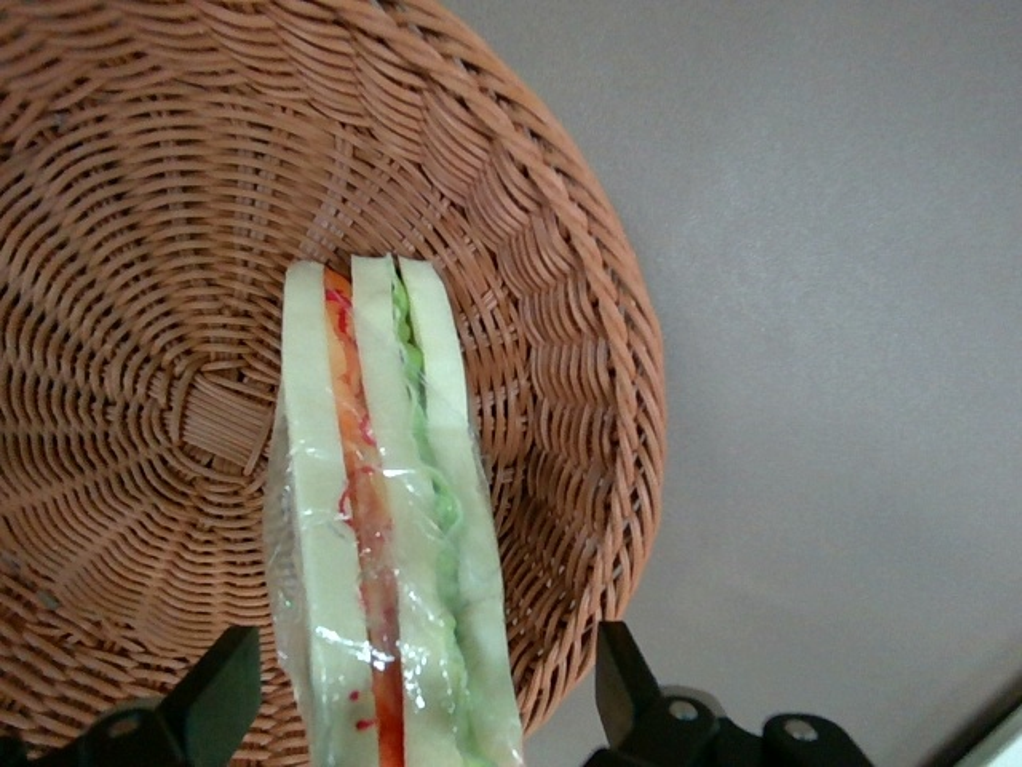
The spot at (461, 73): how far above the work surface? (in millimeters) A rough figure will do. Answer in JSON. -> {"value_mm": 51}
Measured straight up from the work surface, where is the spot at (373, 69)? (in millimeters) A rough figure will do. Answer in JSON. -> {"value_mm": 35}
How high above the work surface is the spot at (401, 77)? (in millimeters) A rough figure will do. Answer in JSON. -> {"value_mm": 38}
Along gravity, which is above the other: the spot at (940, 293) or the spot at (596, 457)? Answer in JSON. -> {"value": "spot at (596, 457)"}
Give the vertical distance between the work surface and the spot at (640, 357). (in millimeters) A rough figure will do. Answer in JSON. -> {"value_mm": 54}
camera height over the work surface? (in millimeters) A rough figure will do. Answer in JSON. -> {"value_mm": 227}
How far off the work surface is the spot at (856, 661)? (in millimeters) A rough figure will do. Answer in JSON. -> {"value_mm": 0}
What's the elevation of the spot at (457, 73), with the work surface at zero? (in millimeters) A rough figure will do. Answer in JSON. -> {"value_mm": 51}
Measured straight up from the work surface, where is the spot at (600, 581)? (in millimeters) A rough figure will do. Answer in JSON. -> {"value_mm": 57}
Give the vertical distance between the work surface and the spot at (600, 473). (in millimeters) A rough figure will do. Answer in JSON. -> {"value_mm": 47}
